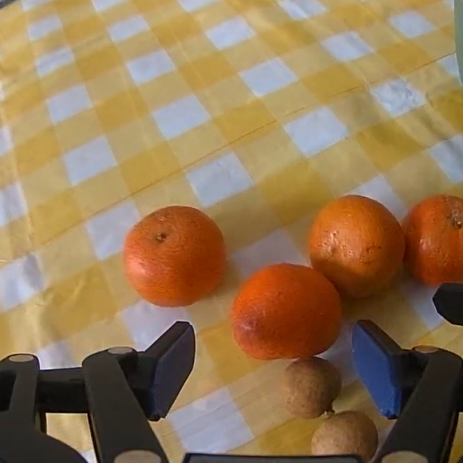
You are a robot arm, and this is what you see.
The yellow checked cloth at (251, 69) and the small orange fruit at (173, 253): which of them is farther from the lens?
It's the yellow checked cloth.
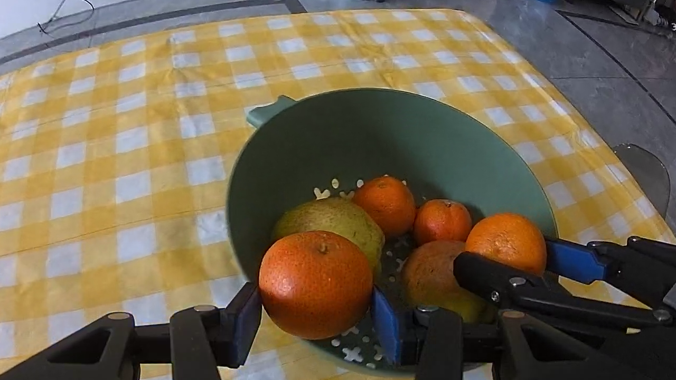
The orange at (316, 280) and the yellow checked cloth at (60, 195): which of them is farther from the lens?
It's the yellow checked cloth.
